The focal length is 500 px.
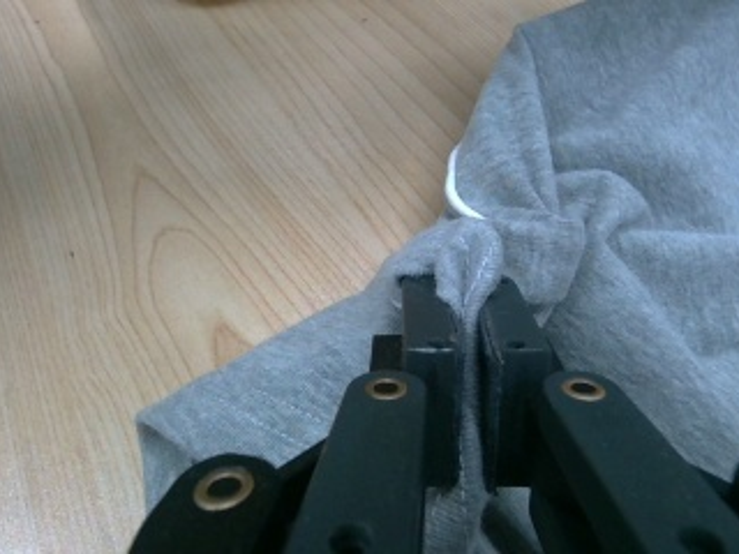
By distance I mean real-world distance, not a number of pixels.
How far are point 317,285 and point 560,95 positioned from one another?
104 mm

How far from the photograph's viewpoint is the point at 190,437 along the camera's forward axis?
3.91 inches

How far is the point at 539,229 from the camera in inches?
4.57

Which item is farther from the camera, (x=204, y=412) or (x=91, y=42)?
(x=91, y=42)

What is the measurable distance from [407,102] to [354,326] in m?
0.113

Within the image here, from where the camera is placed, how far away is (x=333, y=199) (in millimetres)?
170

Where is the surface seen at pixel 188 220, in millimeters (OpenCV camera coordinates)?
(-59, -19, 169)

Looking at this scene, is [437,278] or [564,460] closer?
[564,460]

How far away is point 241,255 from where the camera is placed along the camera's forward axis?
160 mm

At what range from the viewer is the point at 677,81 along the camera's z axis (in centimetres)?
16.5

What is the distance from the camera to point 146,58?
0.712 ft

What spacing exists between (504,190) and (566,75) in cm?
6.8

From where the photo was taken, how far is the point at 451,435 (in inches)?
3.12

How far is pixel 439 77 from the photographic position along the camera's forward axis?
7.98 inches

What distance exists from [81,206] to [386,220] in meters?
0.102

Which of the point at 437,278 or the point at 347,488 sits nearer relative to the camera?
the point at 347,488

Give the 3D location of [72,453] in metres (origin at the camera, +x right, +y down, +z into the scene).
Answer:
(-0.074, 0.044, 0.131)
